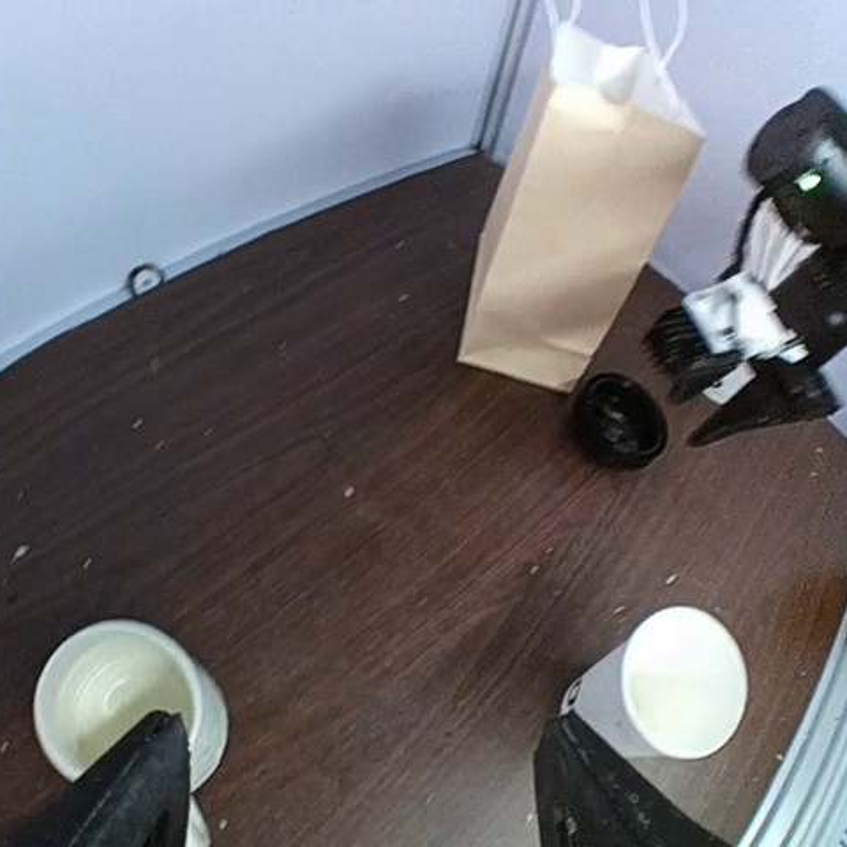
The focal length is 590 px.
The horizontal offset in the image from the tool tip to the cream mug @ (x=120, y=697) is 151 millimetres left.
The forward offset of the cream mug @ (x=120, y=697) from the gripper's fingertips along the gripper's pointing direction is 167 millimetres.
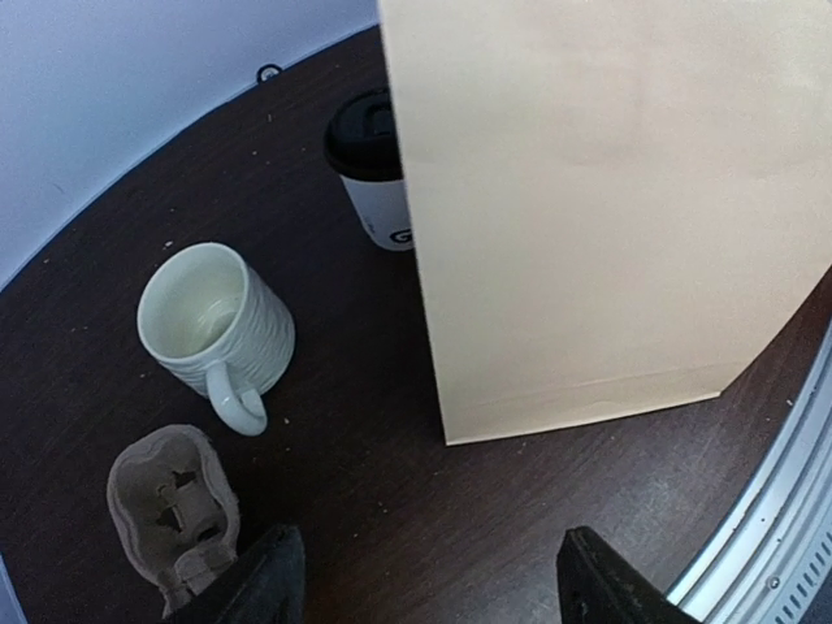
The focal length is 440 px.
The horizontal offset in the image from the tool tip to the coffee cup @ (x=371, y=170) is 40 millimetres left.
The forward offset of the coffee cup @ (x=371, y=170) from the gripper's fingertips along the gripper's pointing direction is 221 millimetres.
